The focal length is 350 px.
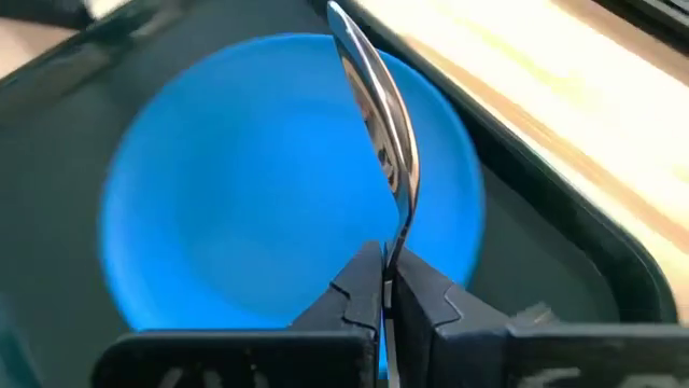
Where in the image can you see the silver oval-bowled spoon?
(377,119)

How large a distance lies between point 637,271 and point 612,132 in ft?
0.346

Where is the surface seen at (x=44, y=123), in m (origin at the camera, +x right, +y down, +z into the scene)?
(-0.243, -0.056, 0.273)

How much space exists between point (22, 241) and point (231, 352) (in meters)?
0.305

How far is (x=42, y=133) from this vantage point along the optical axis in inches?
10.66

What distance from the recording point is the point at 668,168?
246 mm

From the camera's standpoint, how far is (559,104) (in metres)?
0.265

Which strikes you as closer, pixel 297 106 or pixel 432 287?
pixel 432 287

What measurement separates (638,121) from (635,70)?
0.045 metres

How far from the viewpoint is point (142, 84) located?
0.924 ft

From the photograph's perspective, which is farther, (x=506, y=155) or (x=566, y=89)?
(x=566, y=89)

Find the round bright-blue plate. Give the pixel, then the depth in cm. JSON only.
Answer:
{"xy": [248, 183], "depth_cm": 24.9}

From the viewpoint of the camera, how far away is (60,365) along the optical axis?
21.9cm

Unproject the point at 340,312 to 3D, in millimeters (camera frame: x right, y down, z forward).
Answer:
(-2, 21, 62)

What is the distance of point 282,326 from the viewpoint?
21.7 centimetres

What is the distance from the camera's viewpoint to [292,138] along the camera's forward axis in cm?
25.8

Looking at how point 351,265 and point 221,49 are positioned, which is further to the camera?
point 221,49

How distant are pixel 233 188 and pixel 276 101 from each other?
0.073 m

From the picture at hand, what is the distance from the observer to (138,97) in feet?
0.912
